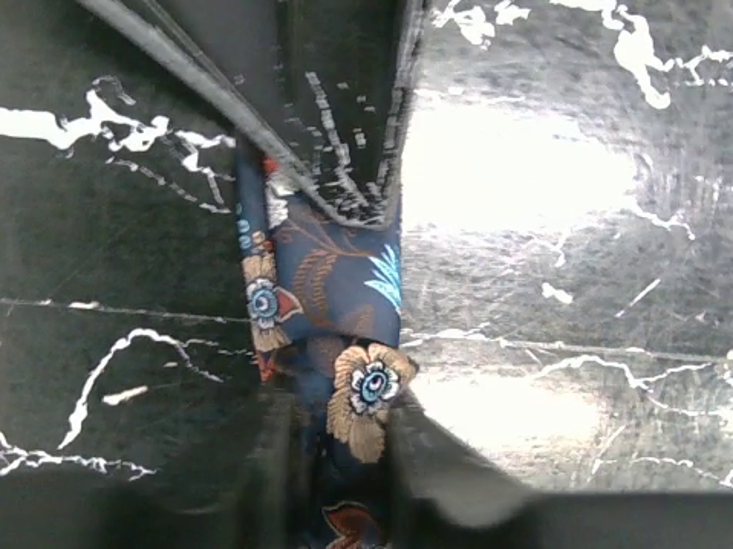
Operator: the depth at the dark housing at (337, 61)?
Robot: 10.5 centimetres
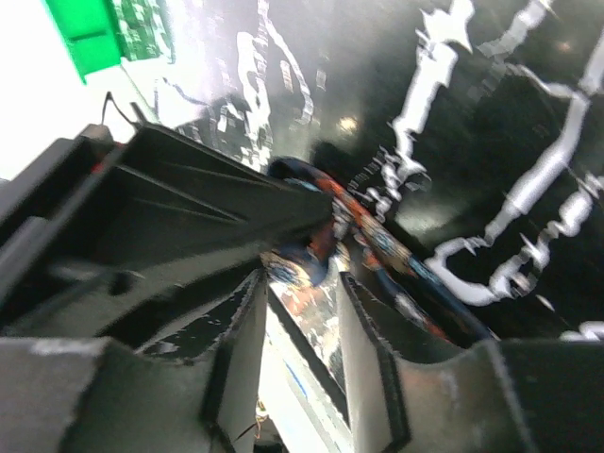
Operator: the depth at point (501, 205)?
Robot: 8.8 centimetres
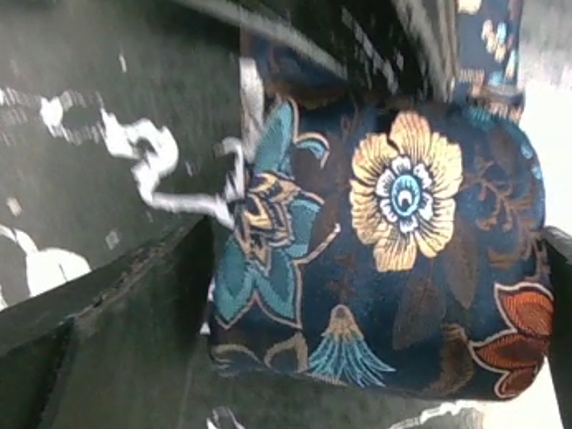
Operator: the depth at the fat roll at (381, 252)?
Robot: 12.5 centimetres
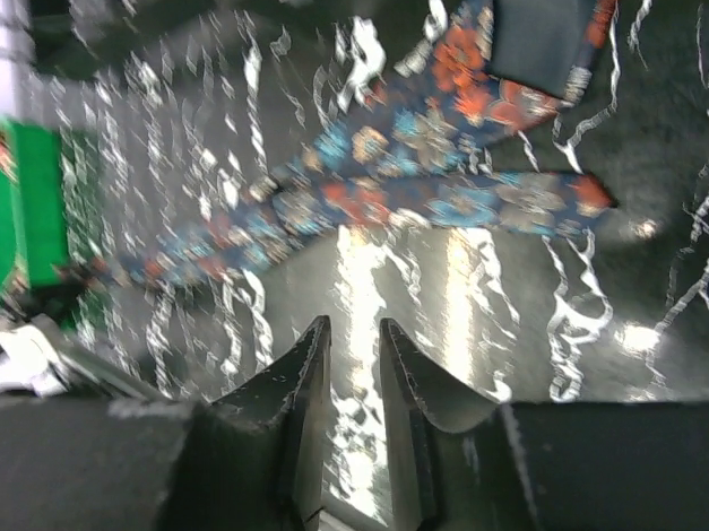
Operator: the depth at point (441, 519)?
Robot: 6.5 centimetres
